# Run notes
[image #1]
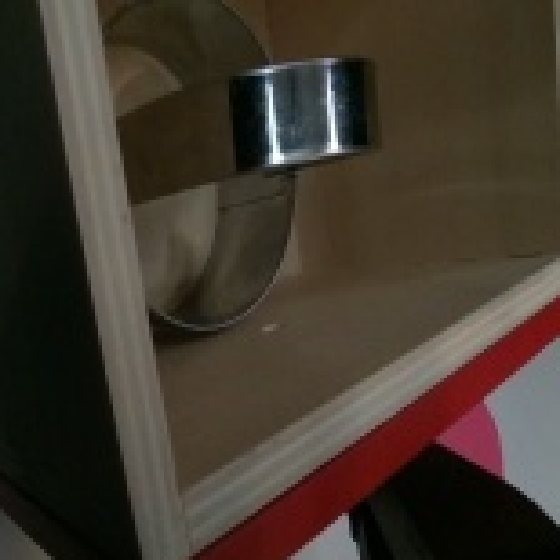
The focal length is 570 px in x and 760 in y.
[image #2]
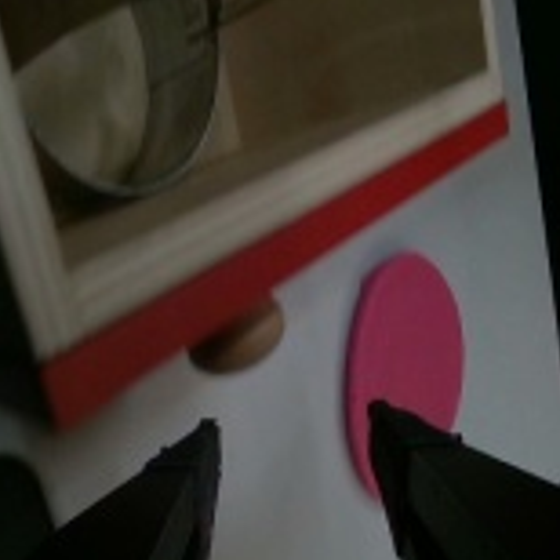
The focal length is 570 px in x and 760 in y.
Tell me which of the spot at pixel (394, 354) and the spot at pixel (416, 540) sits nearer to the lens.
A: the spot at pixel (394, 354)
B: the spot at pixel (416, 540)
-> B: the spot at pixel (416, 540)
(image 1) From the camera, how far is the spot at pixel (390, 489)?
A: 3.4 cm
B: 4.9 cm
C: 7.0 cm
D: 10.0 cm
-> D: 10.0 cm
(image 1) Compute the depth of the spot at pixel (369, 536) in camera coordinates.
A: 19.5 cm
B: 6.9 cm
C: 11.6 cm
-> C: 11.6 cm
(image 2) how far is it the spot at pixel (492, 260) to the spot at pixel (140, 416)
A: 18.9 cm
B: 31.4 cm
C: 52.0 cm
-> A: 18.9 cm
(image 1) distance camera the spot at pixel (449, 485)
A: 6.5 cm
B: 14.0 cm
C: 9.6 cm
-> C: 9.6 cm
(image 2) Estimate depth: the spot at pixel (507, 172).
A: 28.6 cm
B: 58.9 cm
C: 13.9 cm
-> A: 28.6 cm
